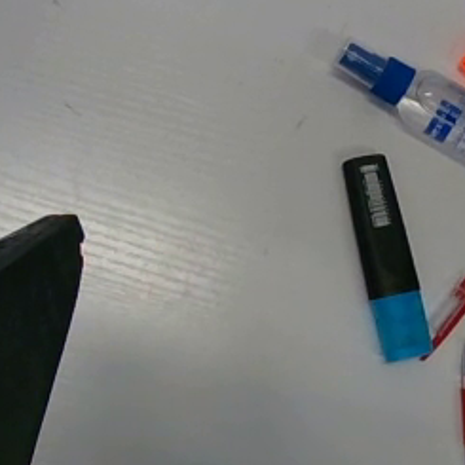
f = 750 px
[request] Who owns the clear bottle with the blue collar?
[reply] Can't tell from the photo.
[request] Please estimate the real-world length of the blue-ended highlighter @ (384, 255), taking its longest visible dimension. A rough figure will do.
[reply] roughly 4 inches
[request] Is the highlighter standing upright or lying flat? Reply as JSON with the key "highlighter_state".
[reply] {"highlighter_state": "lying flat"}
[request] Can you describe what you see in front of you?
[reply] I see a pale, shiny tabletop with a black and blue highlighter and a clear bottle with a blue collar on the right side. Some red and orange items are partly in view along the right edge, and a dark shape, probably part of my gripper, shows at the left.
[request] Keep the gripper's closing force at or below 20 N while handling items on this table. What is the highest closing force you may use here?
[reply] The highest closing force I may use is 20 N.
